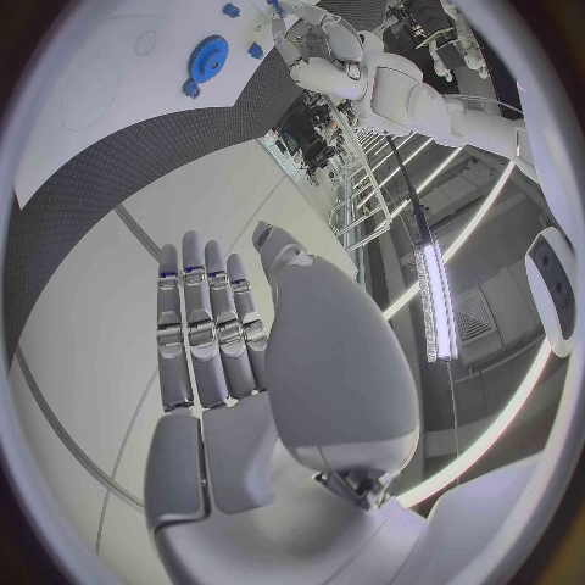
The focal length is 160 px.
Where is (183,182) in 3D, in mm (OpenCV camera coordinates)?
(-766, -652, 975)

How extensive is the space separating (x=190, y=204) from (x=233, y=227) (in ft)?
1.18

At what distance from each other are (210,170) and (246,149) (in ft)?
1.20

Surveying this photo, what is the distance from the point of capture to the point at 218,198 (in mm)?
1132

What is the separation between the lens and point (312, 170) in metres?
1.98

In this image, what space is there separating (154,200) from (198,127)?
38.98 inches

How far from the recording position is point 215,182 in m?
1.10

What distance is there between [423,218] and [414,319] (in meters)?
1.33

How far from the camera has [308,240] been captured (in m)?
1.39

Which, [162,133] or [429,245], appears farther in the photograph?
[429,245]

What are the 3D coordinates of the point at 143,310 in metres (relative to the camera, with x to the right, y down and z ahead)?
(-0.964, 0.097, 0.855)

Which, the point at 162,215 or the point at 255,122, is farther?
the point at 162,215

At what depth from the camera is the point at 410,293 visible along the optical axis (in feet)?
4.59

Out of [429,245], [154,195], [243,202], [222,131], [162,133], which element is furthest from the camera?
[243,202]

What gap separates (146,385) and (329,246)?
1.72m

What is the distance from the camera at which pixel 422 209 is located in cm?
53.3

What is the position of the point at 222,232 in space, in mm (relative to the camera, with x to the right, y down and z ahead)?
(-493, -366, 1171)

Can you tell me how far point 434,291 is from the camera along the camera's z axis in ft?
1.54

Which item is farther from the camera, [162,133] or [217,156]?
[217,156]

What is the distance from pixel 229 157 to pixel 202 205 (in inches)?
15.93

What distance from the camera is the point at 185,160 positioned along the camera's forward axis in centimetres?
31.5

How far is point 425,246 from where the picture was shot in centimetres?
52.0

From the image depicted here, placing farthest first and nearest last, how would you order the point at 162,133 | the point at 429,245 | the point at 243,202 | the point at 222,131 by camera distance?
the point at 243,202, the point at 429,245, the point at 222,131, the point at 162,133
